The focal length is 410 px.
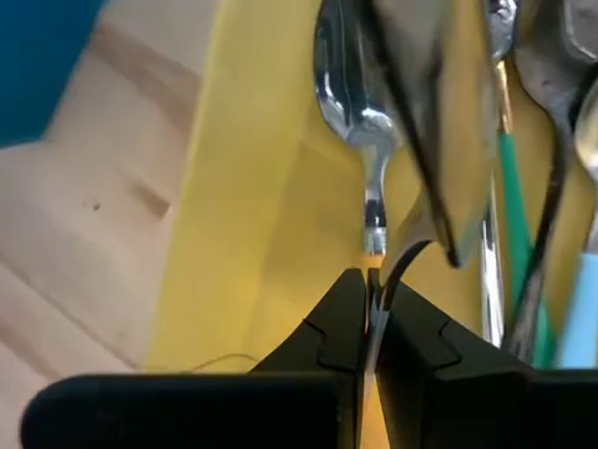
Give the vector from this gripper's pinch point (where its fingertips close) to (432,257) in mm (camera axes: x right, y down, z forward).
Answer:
(33, -5, 51)

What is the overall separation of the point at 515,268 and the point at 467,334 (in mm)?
90

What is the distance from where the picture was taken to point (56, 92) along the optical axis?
18.8cm

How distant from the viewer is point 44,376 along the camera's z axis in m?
0.23

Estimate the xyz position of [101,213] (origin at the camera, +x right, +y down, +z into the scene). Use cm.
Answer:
(-9.3, -0.5, 20.1)

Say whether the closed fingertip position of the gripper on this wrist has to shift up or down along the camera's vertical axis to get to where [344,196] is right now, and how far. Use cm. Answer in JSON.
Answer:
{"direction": "up", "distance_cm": 2.9}

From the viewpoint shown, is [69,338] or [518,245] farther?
[69,338]

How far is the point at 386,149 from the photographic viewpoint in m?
0.15

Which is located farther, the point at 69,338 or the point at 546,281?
the point at 69,338

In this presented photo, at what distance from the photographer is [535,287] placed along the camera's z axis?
140mm

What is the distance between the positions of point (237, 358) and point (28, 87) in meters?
0.14

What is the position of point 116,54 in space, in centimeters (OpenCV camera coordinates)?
(-7.9, -7.4, 18.2)

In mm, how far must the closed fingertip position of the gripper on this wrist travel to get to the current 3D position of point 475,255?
63

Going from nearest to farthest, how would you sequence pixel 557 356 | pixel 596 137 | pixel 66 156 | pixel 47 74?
pixel 596 137, pixel 557 356, pixel 47 74, pixel 66 156

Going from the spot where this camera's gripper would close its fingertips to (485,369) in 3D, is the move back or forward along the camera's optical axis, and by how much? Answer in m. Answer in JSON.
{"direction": "back", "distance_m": 0.051}

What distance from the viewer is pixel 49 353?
0.23 m

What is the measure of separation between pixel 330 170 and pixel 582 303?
0.10 m

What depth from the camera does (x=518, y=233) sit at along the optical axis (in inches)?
5.51

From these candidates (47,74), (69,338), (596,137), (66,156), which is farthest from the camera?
(69,338)

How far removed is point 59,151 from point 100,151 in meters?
0.02

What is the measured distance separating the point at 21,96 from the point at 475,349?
7.53 inches

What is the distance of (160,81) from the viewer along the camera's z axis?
0.586ft

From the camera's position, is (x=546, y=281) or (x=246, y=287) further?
(x=246, y=287)

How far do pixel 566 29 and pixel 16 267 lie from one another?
0.27 metres

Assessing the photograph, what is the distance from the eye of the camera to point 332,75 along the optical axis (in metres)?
0.15

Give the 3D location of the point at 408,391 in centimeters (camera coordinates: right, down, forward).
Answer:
(2.0, 3.1, 7.5)

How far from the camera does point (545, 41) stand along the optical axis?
12.1 cm
